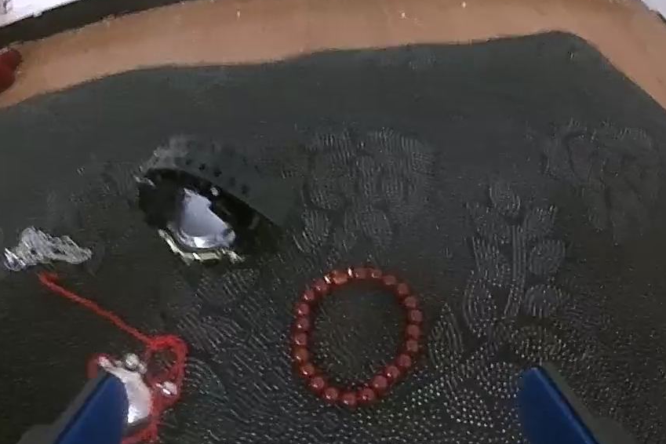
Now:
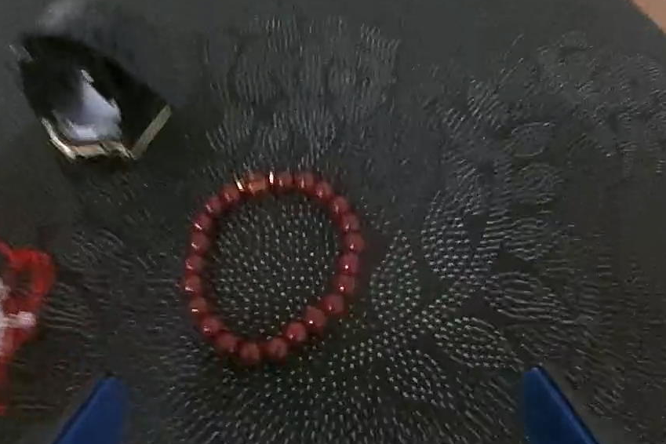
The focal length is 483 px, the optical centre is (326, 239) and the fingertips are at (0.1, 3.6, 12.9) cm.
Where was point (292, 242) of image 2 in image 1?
[369, 318]
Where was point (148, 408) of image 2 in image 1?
out of view
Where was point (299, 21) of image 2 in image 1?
[352, 136]
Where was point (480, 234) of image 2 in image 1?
[505, 301]
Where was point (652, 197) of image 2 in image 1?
[641, 255]
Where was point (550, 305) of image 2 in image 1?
[559, 349]
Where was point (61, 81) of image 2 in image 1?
[174, 201]
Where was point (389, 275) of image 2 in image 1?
[441, 337]
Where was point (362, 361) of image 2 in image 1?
[427, 399]
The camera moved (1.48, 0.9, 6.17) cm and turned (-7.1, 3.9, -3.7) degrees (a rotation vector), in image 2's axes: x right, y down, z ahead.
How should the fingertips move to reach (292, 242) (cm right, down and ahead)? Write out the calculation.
Same point in image 1: (369, 318)
Lens distortion: small
Without the rotation = (369, 318) rotated by (7.1, -3.9, 3.7) degrees = (332, 259)
Parallax in x = 332 - 292 = 40 px
Pixels from centre = 332 - 326 = 6 px
Depth = (focal length · move right - pixels from centre · move ahead) / parallax = (483 · 1.48 - 6 · 6.17) / 40 = (714.84 - 37.02) / 40 = 677.82 / 40 = 16.9 cm
Right of the camera = (x - centre x) · depth / focal length = (292 - 326) · 16.9 / 483 = -1.2 cm
Down from the camera = (y - centre y) · depth / focal length = (242 - 239) · 16.9 / 483 = 0.1 cm
From the fingertips = (right, down, depth) - fingertips = (-1.2, 0.1, 16.9) - (0.1, 3.6, 12.9) = (-1.3, -3.5, 4.0) cm
If I closed now, would that point be between the fingertips? no
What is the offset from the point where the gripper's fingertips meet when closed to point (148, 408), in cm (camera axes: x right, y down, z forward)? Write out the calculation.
Same point in image 1: out of view, so can't triangulate
Depth ≈ 13.5 cm
Right of the camera ≈ -5.5 cm
Down from the camera ≈ 5.2 cm
From the fingertips = (right, down, depth) - fingertips = (-5.5, 5.2, 13.5) - (0.1, 3.6, 12.9) = (-5.6, 1.6, 0.6) cm
If I closed now, would that point be between the fingertips? no
